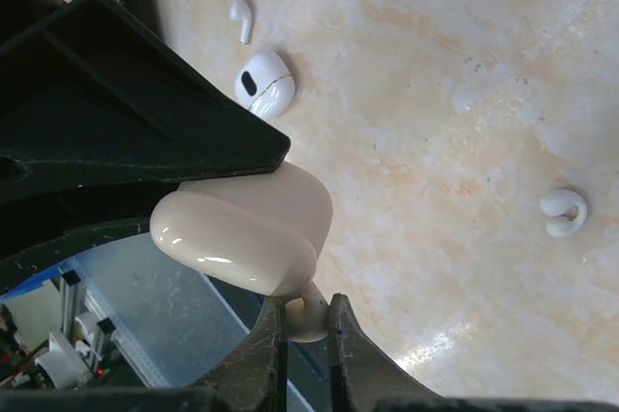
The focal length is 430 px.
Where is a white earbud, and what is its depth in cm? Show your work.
Position in the image: (561, 203)
Endpoints: (559, 189), (570, 234)
Size in the image = sqrt((570 - 559)^2 + (234 - 189)^2) = 46 px
True size: about 2.7 cm
Distance = focal length * true size / size in the image = 430 * 2.7 / 46 = 25.2 cm
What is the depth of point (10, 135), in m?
0.122
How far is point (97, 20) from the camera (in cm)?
13.8
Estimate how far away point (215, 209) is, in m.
0.129
